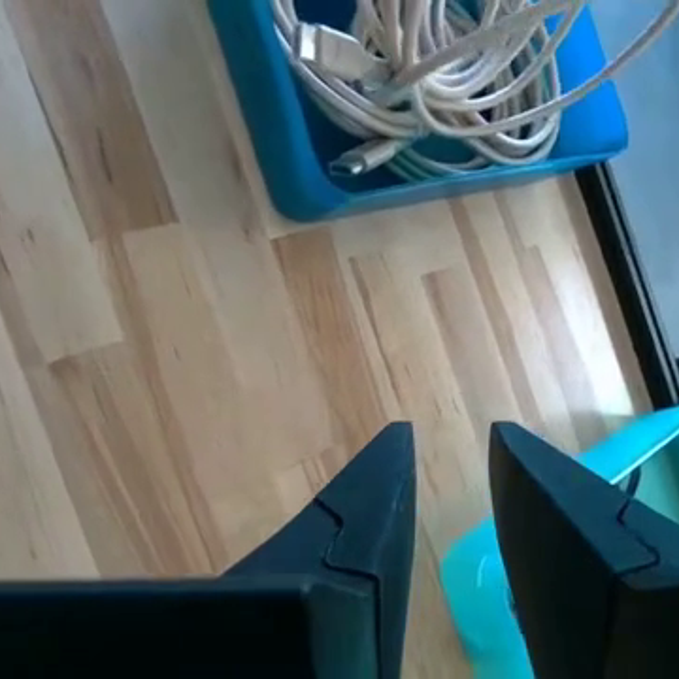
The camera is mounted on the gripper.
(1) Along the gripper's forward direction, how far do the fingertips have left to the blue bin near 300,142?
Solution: 21.0 cm
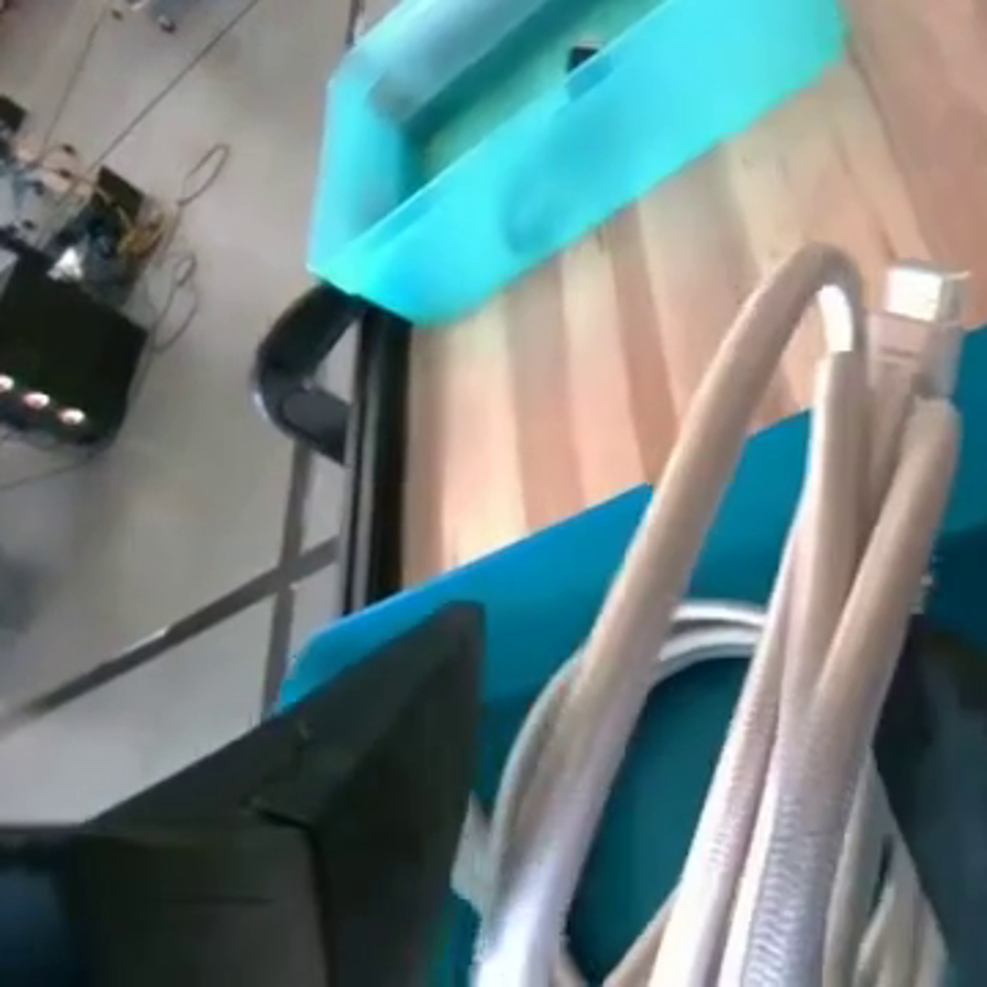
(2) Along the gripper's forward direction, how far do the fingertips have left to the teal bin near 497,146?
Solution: 28.9 cm
